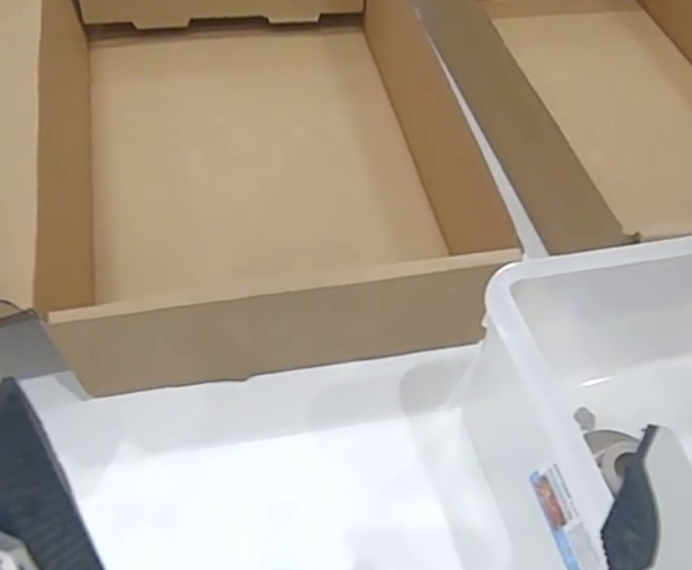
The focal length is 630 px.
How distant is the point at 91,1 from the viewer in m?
0.45

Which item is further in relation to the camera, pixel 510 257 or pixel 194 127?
pixel 194 127

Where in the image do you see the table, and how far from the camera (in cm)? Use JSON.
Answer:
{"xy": [261, 545], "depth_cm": 26.7}

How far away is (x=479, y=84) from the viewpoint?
44.6 cm

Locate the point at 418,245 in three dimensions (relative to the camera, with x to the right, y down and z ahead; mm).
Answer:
(43, -22, 383)

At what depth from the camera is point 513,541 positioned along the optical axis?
10.86 inches

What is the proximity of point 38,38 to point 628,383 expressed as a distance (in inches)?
14.71

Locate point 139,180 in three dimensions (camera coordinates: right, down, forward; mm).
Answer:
(-126, -64, 391)

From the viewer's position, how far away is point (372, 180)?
0.41m

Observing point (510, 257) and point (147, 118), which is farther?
point (147, 118)

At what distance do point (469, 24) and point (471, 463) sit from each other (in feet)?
0.96

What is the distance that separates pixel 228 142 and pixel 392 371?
19.2 cm

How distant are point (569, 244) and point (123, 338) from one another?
0.25 m

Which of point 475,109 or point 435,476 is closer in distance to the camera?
point 435,476

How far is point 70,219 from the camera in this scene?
32.7cm

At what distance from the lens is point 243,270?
35.8 cm

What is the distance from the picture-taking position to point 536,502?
252mm

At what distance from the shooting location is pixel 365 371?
0.33m
